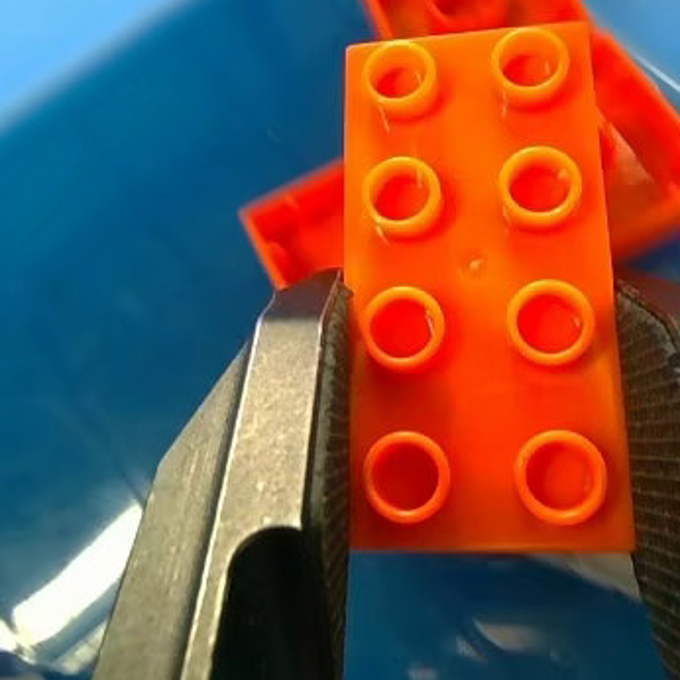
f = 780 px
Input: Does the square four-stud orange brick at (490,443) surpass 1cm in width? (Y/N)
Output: Y
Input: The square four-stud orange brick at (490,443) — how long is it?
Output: The longest visible dimension of the square four-stud orange brick at (490,443) is 0.060m.
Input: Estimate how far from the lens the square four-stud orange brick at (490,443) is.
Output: In camera coordinates, the square four-stud orange brick at (490,443) has a depth of 0.080m.
